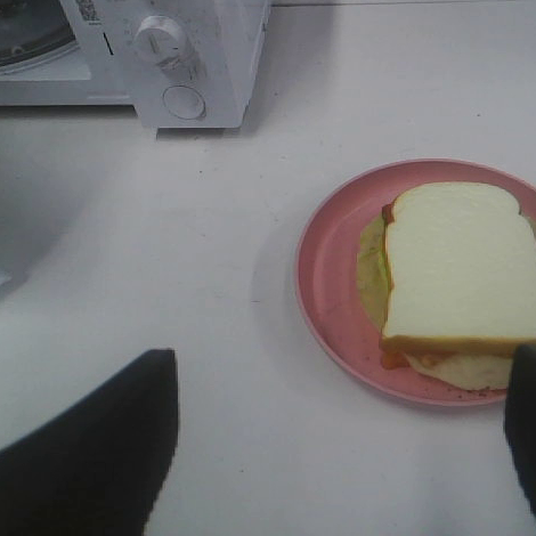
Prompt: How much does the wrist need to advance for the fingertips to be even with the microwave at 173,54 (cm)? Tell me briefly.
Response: Around 37.1 centimetres forward.

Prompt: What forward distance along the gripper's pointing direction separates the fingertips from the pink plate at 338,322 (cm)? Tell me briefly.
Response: 25.4 centimetres in the pointing direction.

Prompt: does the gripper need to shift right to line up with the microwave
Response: no

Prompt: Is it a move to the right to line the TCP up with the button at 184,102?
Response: no

